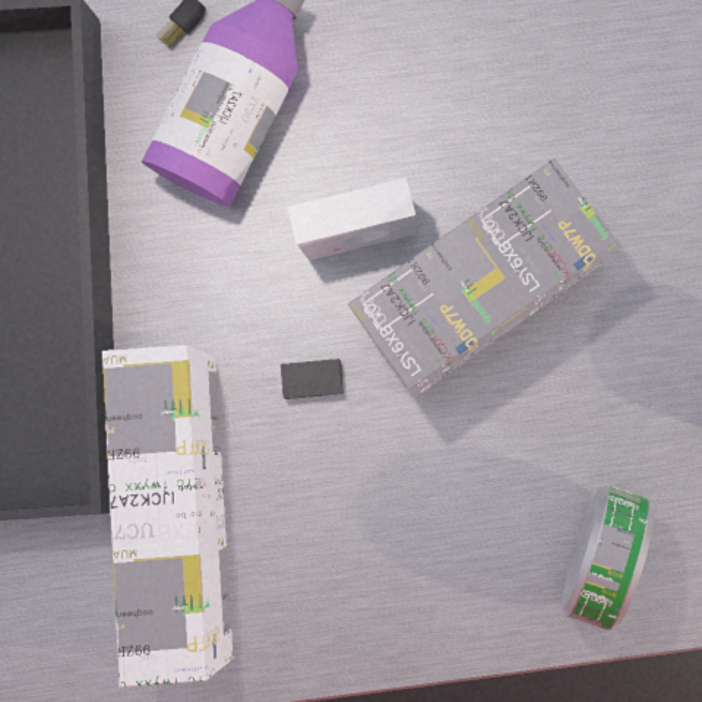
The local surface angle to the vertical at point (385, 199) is 90 deg.
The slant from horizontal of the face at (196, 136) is 2 deg.
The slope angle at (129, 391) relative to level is 0 deg.
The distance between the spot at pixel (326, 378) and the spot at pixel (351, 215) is 112 millimetres.
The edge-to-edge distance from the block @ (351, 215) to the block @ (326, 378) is 68 millimetres.
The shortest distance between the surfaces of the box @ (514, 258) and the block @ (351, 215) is 24 millimetres.
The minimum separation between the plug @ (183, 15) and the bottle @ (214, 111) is 24 millimetres.
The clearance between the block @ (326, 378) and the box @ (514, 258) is 25 millimetres.
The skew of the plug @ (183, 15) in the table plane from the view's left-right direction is 49 deg.
